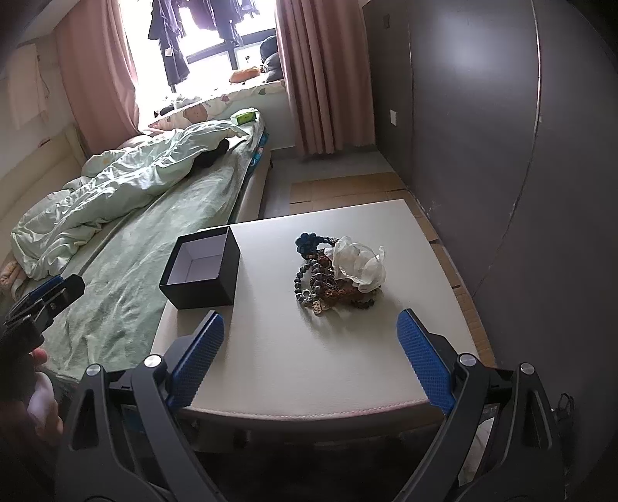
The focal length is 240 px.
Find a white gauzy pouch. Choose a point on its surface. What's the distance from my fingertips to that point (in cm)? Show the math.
Where the fingertips would meet: at (311, 313), depth ~ 12.9 cm
White gauzy pouch: at (355, 262), depth ~ 31.1 cm
Ahead = object depth - fingertip depth = 31.1 - 12.9 = 18.2 cm
Right of the fingertips ~ 5.9 cm
Down from the fingertips ~ -1.7 cm
Distance = sqrt(ahead**2 + right**2 + down**2) = sqrt(18.2**2 + 5.9**2 + (-1.7)**2) = 19.2 cm
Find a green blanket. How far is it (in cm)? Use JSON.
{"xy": [129, 302], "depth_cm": 36.0}
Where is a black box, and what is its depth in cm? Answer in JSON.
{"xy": [200, 272], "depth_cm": 38.7}
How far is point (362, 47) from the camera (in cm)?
116.7
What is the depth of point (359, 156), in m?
1.695
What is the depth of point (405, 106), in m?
1.011
